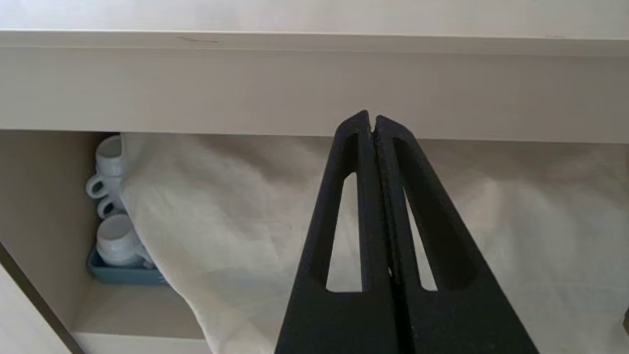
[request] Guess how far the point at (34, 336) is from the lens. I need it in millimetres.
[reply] 743mm.
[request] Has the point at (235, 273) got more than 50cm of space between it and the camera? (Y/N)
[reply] Y.
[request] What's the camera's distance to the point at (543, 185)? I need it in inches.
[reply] 25.4in.
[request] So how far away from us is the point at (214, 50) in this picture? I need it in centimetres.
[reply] 39.0cm.
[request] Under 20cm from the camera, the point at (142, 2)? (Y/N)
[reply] N.
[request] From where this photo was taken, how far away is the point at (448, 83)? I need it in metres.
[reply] 0.393m.
